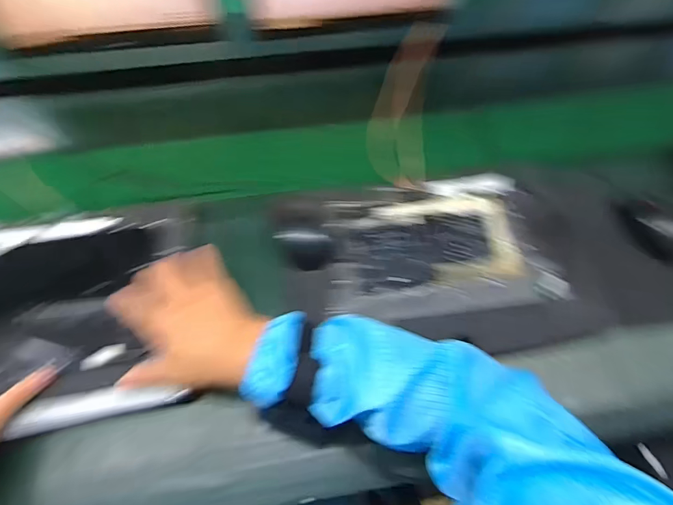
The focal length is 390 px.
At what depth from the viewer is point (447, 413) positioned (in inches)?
12.14

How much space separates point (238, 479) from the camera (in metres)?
0.427

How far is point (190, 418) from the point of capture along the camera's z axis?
0.435 metres

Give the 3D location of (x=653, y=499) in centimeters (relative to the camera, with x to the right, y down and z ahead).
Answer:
(19.0, 14.8, 24.2)

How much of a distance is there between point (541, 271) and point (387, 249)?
195 mm

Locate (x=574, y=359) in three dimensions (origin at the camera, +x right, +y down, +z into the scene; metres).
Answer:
(0.290, 0.130, 0.485)

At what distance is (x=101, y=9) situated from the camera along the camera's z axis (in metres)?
0.645

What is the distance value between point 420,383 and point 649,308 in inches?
19.47

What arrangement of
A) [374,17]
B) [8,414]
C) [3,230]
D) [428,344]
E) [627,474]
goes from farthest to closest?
[374,17], [3,230], [8,414], [428,344], [627,474]

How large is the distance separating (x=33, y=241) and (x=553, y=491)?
1.922 ft

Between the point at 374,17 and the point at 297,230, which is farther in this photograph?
the point at 374,17

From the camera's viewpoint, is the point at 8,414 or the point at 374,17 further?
the point at 374,17

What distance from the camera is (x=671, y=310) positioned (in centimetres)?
58.0

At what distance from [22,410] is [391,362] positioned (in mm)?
376

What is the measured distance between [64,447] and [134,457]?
0.076 meters

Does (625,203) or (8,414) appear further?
(625,203)

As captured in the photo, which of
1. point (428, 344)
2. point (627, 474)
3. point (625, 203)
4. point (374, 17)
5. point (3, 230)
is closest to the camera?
point (627, 474)

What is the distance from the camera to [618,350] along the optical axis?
48.7 centimetres

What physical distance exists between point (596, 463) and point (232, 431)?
343 mm

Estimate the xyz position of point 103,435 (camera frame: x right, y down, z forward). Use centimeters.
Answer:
(-24.8, 19.3, 42.2)

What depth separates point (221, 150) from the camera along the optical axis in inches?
30.07

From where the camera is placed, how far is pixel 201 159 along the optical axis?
74.5 cm

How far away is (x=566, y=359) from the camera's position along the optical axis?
48.7 centimetres
